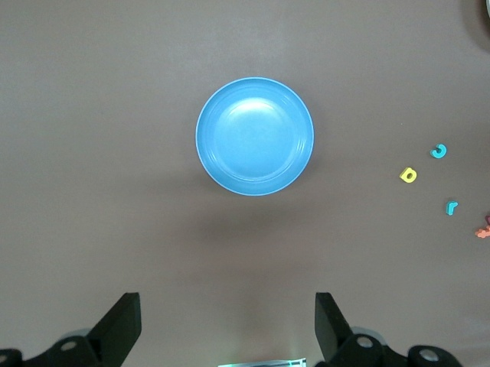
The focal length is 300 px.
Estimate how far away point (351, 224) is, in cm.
56.4
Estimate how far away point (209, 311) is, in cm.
60.6
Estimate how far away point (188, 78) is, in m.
0.488
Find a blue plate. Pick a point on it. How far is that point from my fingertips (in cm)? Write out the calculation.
Where the fingertips would meet: pixel (228, 298), depth ≈ 16.4 cm
Blue plate: pixel (254, 129), depth ≈ 51.0 cm
Forward = object depth - fingertip depth = 51.0 - 16.4 = 34.6 cm
Right of the fingertips ≈ 2.3 cm
Down from the fingertips ≈ -16.1 cm
Straight-line distance = √(forward² + right² + down²) = √(34.6² + 2.3² + (-16.1)²) = 38.2 cm
